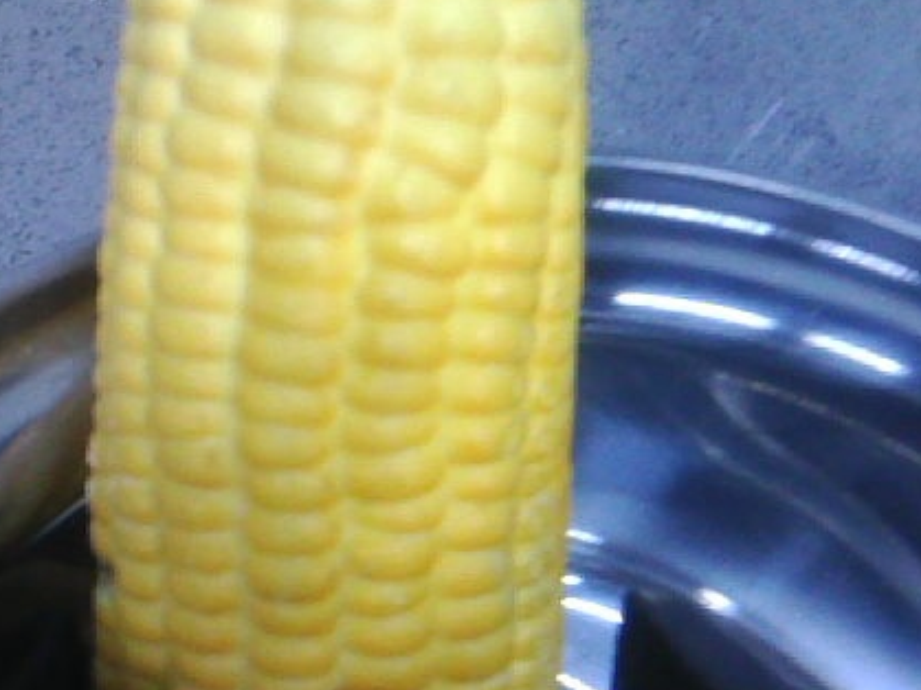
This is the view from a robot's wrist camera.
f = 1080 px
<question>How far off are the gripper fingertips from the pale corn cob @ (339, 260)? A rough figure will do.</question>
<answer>about 5 cm</answer>
